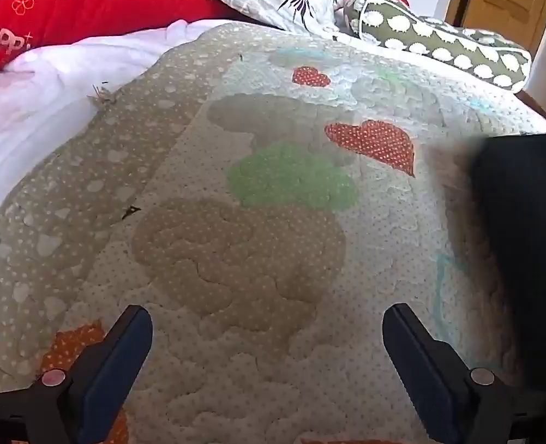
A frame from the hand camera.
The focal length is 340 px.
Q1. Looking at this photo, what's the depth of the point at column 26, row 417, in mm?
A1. approx. 50 millimetres

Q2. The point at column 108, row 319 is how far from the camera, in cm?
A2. approx. 12.3 centimetres

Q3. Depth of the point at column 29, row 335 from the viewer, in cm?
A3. approx. 11.0 centimetres

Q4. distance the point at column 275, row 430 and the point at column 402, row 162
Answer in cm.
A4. approx. 19.3 centimetres

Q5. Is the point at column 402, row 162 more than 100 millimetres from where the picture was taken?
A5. yes

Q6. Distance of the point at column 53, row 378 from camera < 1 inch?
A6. no

